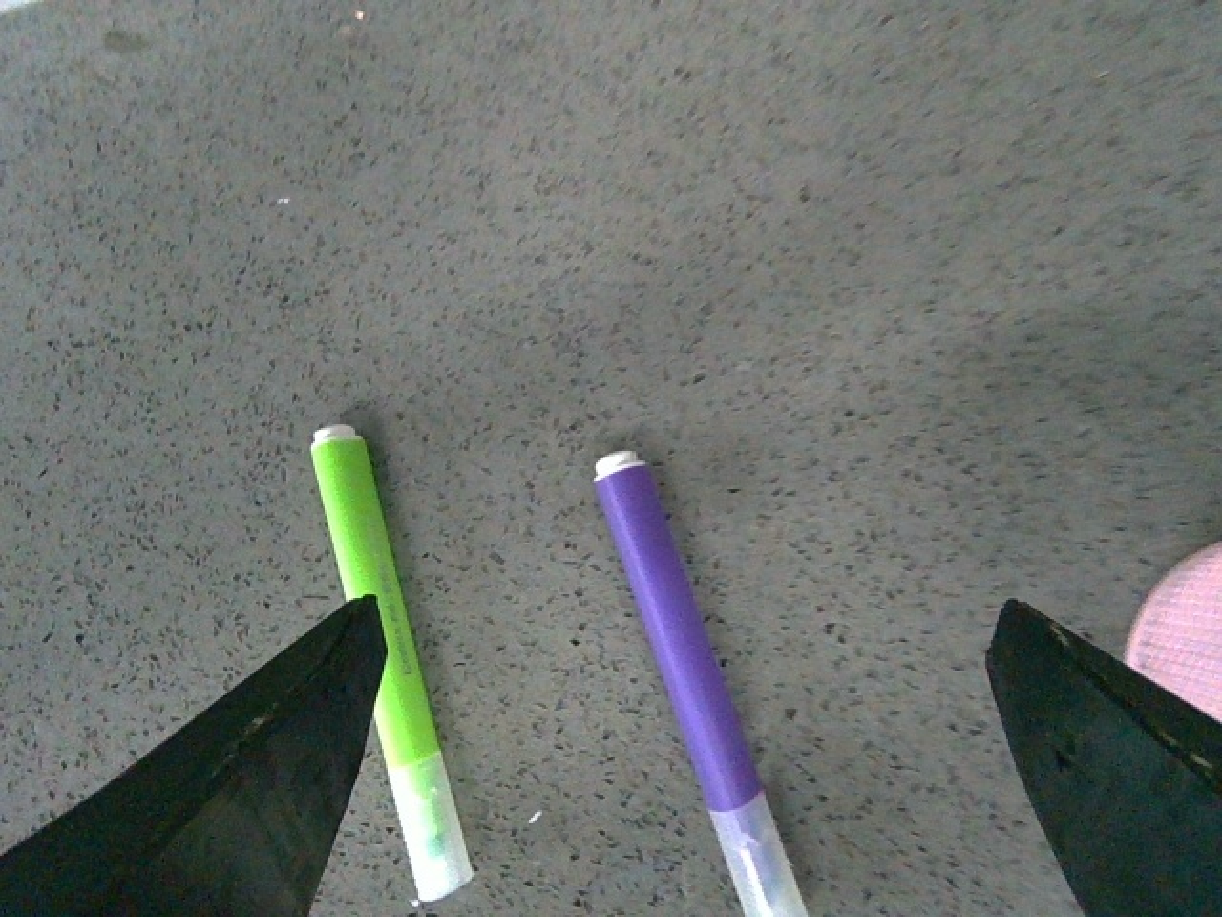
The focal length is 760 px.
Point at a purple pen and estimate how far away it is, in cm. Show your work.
Pixel: (757, 860)
Edge pixels: (671, 697), (723, 679)
Apparent span = √((723 - 671)² + (697 - 679)²) = 55 px
Actual span ≈ 1.5 cm
Distance = focal length × actual span / apparent span = 760 × 1.5 / 55 = 20.7 cm
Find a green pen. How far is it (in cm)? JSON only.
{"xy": [440, 858], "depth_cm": 20.2}
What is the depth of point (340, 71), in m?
0.250
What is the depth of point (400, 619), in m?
0.215
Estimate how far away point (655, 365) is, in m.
0.223
